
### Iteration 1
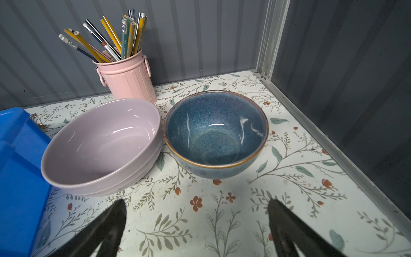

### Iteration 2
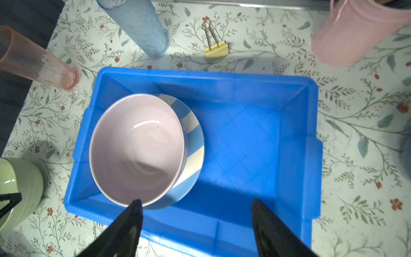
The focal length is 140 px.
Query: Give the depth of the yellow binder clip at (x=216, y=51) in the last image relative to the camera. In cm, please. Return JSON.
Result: {"estimate_cm": 31.5}
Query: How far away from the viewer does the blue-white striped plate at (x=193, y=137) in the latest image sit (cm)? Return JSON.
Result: {"estimate_cm": 26.6}
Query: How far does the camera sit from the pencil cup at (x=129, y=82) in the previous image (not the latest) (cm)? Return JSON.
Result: {"estimate_cm": 29.2}
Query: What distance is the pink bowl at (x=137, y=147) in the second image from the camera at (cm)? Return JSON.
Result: {"estimate_cm": 27.1}
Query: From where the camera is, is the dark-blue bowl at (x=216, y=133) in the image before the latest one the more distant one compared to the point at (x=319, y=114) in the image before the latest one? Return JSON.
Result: {"estimate": false}
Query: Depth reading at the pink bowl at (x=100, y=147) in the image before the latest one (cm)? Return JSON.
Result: {"estimate_cm": 26.1}
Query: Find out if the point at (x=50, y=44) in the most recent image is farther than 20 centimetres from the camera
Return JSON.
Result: {"estimate": true}
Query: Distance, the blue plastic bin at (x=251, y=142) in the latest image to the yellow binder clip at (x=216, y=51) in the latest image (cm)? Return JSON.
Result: {"estimate_cm": 19.6}
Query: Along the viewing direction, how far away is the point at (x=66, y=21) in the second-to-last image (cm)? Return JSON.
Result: {"estimate_cm": 33.7}
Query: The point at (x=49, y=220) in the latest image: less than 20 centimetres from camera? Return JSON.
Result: {"estimate": false}
